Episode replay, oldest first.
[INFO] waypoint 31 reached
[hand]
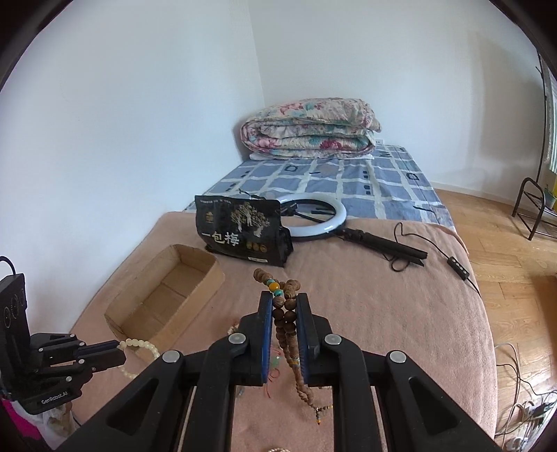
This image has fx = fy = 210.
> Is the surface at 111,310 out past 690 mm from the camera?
no
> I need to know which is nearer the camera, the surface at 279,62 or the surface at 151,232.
surface at 151,232
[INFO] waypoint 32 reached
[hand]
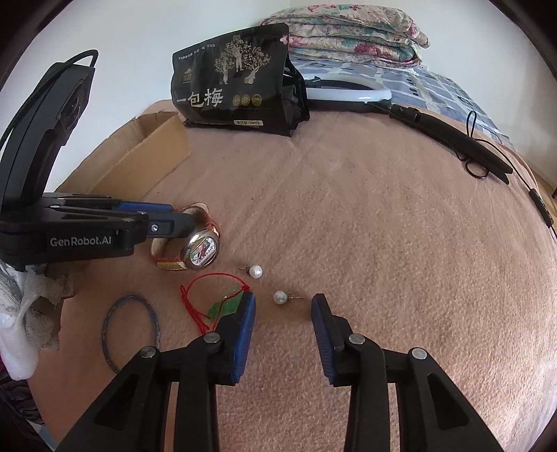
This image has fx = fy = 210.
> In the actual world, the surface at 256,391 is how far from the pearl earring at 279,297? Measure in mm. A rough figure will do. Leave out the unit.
60
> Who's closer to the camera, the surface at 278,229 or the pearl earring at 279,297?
pearl earring at 279,297
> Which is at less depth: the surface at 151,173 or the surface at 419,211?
surface at 419,211
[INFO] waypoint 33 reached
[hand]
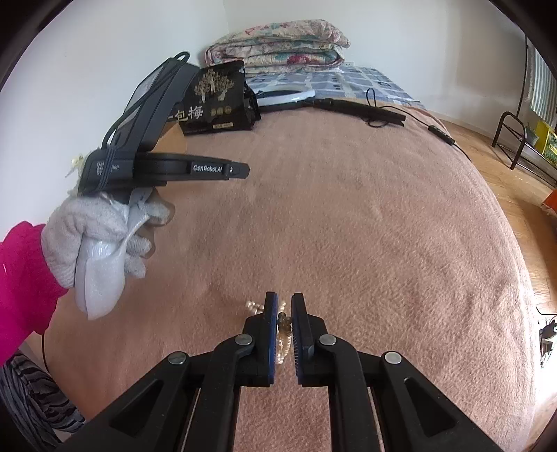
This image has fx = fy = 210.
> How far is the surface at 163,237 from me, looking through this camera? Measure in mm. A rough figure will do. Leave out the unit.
235
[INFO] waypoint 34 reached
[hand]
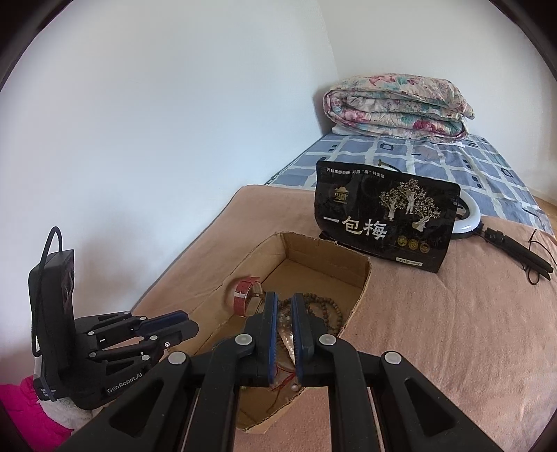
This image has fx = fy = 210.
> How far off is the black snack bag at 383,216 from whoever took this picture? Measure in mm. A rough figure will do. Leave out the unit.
305
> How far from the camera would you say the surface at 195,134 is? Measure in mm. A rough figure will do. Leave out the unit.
444
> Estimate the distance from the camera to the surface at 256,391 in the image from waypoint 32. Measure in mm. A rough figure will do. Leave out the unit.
100
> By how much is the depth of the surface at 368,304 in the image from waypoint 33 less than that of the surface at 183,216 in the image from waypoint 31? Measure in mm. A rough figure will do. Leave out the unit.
548
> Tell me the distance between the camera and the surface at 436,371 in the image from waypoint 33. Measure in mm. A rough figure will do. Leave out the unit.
116
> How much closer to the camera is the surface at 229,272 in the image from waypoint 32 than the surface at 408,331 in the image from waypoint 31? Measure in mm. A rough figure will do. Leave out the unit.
149
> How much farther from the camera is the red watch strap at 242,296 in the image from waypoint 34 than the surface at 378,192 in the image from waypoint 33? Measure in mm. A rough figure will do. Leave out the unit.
40
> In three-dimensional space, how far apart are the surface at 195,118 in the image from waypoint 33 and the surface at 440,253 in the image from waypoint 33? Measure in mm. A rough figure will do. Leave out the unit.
497
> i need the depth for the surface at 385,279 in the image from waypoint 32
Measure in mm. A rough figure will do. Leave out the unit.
129
